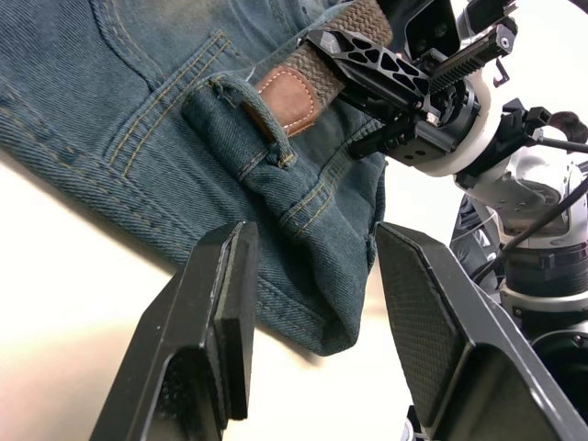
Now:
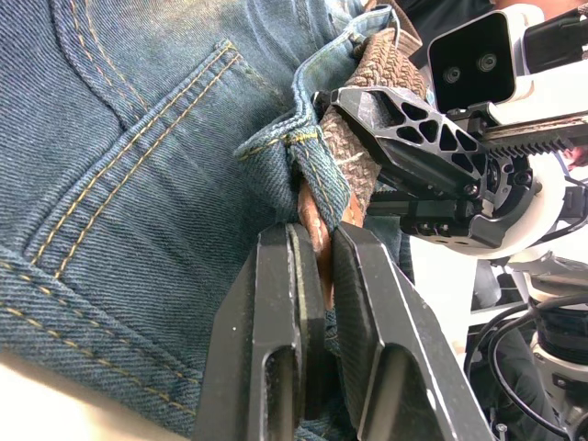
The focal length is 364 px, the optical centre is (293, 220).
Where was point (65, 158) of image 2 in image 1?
[118, 105]
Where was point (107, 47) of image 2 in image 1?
[132, 35]
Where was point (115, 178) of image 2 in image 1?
[150, 122]
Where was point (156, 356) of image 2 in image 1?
[189, 234]
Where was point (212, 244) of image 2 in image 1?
[220, 171]
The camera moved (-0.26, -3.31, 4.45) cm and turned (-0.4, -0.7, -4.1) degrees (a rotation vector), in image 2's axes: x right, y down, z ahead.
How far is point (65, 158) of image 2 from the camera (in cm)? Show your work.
In image 1: (118, 105)
Lens distortion: small
Corrected for the turn = (118, 105) rotated by (0.4, 0.7, 4.1) degrees = (132, 91)
Disparity in x = 132 - 65 = 67 px
Pixels from centre = 132 - 293 = -161 px
Depth = (focal length * move right - pixels from centre * move ahead) / disparity = (364 * (-0.26) - (-161) * 4.45) / 67 = (-94.64 - (-716.45)) / 67 = 621.81 / 67 = 9.3 cm
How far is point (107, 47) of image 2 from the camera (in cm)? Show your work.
In image 1: (132, 35)
Lens distortion: small
Corrected for the turn = (132, 35) rotated by (0.4, 0.7, 4.1) degrees = (150, 22)
Disparity in x = 150 - 107 = 43 px
Pixels from centre = 150 - 293 = -143 px
Depth = (focal length * move right - pixels from centre * move ahead) / disparity = (364 * (-0.26) - (-143) * 4.45) / 43 = (-94.64 - (-636.35)) / 43 = 541.71 / 43 = 12.6 cm
